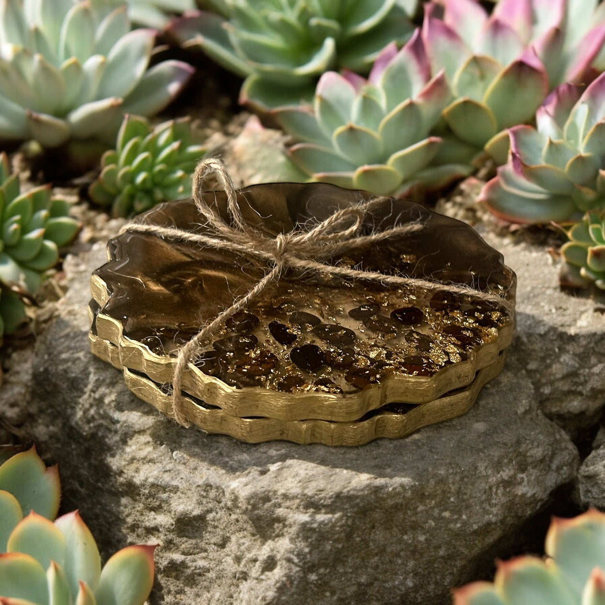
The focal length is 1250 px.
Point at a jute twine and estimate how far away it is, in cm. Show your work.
Position in the image: (280, 255)
Edge pixels: (123, 230), (504, 300)
Apparent size = sqrt((504 - 123)^2 + (300 - 230)^2) = 387 px
Physical size: about 10.0 cm
Depth = focal length * physical size / apparent size = 1250 * 10.0 / 387 = 32.3 cm
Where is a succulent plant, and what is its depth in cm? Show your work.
Position in the image: (375, 125)
Edge pixels: (290, 152), (450, 98)
Apparent size = sqrt((450 - 290)^2 + (152 - 98)^2) = 169 px
Physical size: about 5.2 cm
Depth = focal length * physical size / apparent size = 1250 * 5.2 / 169 = 38.5 cm
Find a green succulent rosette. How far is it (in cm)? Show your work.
Position in the image: (146, 166)
Edge pixels: (99, 204), (190, 131)
Apparent size = sqrt((190 - 99)^2 + (204 - 131)^2) = 117 px
Physical size: about 3.8 cm
Depth = focal length * physical size / apparent size = 1250 * 3.8 / 117 = 40.6 cm
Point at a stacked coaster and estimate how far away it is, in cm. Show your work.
Position in the image: (308, 322)
Edge pixels: (90, 316), (510, 328)
Apparent size = sqrt((510 - 90)^2 + (328 - 316)^2) = 420 px
Physical size: about 10.5 cm
Depth = focal length * physical size / apparent size = 1250 * 10.5 / 420 = 31.2 cm
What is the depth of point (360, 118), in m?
0.384
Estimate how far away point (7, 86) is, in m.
0.406
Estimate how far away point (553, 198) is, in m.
0.369
